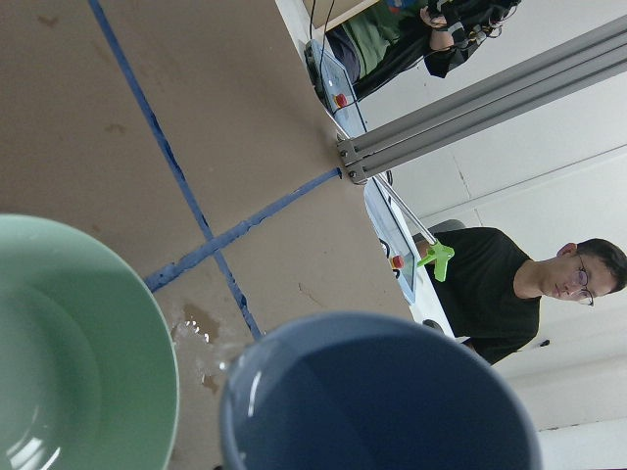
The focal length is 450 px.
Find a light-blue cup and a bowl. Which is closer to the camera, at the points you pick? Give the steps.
Light-blue cup: pixel (316, 418), depth ≈ 17.9 cm
Bowl: pixel (90, 379), depth ≈ 20.0 cm
Depths: 17.9 < 20.0
Answer: light-blue cup
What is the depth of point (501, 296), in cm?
156.9
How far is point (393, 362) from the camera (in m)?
0.181
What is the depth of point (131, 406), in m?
0.196
